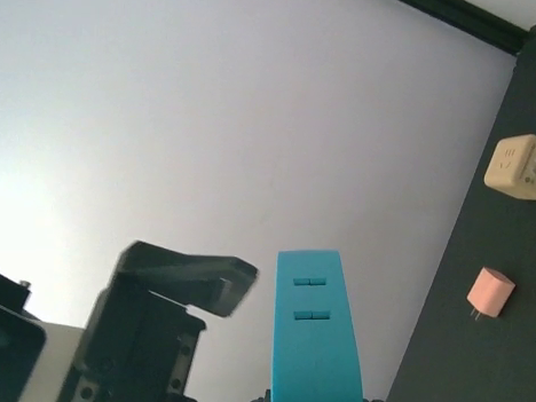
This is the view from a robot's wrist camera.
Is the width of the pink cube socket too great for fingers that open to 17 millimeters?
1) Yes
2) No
1
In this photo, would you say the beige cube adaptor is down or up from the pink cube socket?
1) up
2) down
1
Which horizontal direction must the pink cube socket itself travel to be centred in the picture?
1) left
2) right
1
